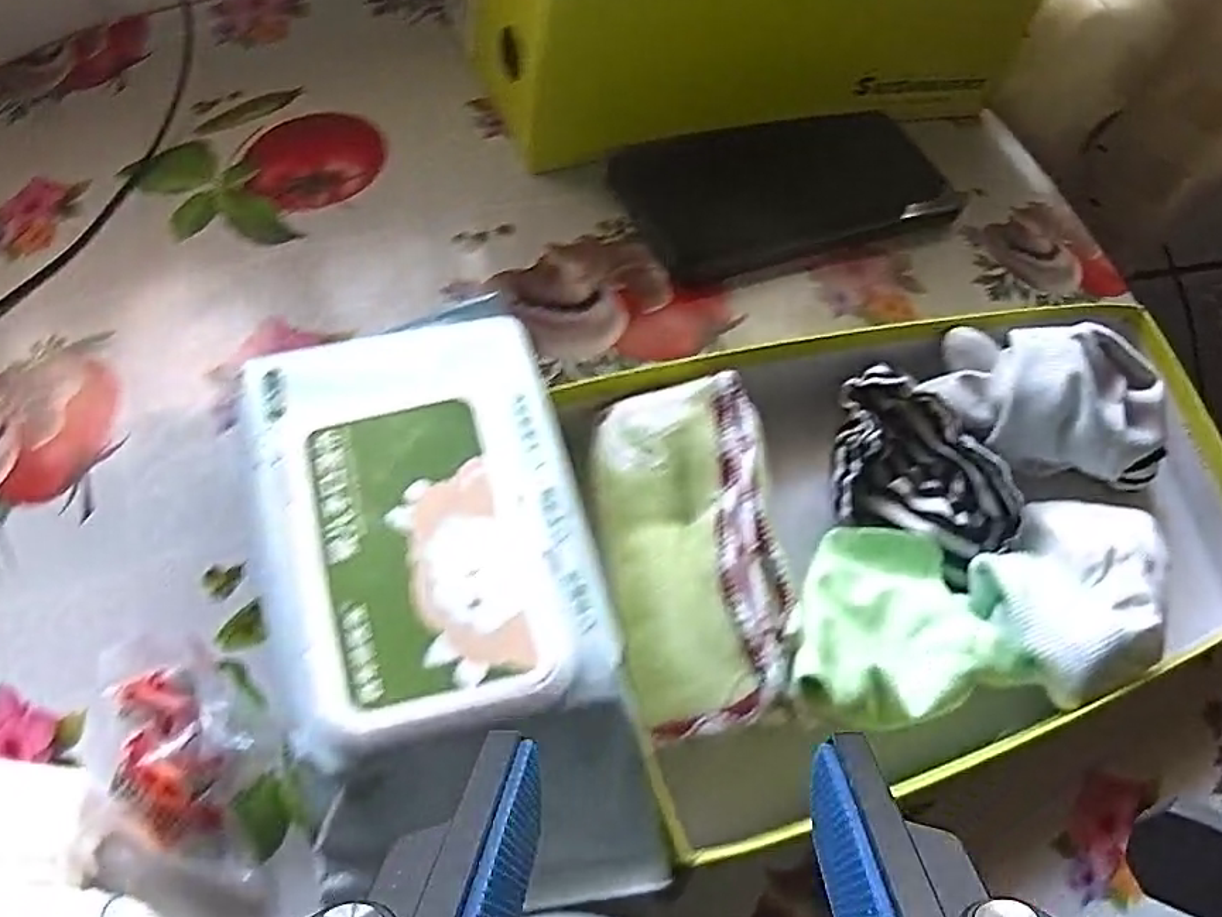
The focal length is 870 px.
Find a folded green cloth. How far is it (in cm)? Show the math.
Location: (674, 565)
Edges: (660, 390), (732, 728)
Apparent size = √((732 − 660)² + (728 − 390)²) = 346 px
True size ≈ 10.8 cm
Depth = focal length × true size / apparent size = 870 × 10.8 / 346 = 27.2 cm
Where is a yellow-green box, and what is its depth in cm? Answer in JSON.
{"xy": [745, 14], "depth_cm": 31.3}
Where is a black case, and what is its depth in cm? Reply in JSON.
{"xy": [787, 198], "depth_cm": 36.4}
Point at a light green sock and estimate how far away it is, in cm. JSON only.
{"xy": [872, 622], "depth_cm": 26.9}
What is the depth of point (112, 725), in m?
0.235
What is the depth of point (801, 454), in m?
0.317
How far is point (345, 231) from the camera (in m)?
0.327
